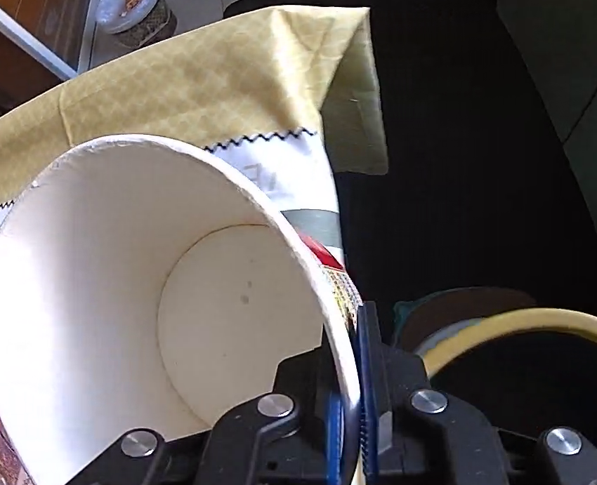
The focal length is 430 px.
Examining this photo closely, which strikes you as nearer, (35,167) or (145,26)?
(35,167)

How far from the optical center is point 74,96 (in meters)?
0.303

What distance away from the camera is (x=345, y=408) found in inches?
3.40

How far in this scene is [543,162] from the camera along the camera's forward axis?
82.3 cm

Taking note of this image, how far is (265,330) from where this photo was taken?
0.547 feet

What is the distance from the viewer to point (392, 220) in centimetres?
90.7

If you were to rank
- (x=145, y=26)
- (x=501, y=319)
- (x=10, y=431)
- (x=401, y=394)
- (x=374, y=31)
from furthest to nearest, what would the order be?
(x=145, y=26) → (x=374, y=31) → (x=501, y=319) → (x=10, y=431) → (x=401, y=394)

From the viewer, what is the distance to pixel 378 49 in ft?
3.324

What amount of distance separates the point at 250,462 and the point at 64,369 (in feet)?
0.432

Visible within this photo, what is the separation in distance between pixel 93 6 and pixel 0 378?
1773mm

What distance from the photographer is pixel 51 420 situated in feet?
0.483

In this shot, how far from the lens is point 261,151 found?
0.265m

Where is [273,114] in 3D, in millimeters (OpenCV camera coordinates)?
(-17, -81, 267)

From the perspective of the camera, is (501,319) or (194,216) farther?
(501,319)

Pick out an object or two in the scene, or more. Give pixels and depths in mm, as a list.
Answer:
- small lined waste basket (135, 13): 1106 mm
- dark floor mat (451, 90): 924 mm
- empty red paper noodle cup (149, 308): 185 mm

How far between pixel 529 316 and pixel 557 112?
0.726 meters

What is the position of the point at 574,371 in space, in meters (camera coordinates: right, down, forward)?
(0.212, 0.105, 0.278)

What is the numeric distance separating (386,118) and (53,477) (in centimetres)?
96.6
